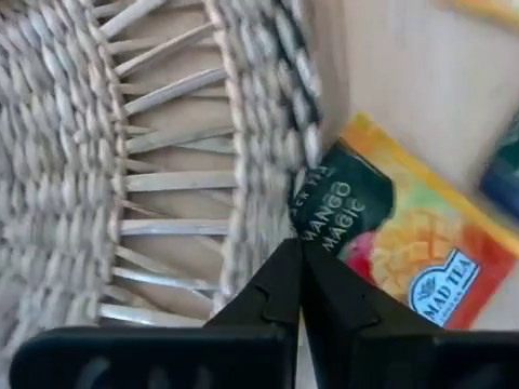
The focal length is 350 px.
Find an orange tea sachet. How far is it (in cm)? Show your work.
Location: (389, 217)
Edges: (320, 166), (486, 299)
Size in the image = √((486 − 320)² + (299 − 166)²) = 213 px
Real size ≈ 7.0 cm
Depth = focal length × real size ÷ size in the image = 350 × 7.0 ÷ 213 = 11.5 cm
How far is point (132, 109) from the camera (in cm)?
11.5
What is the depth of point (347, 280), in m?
0.08
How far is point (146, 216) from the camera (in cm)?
11.4
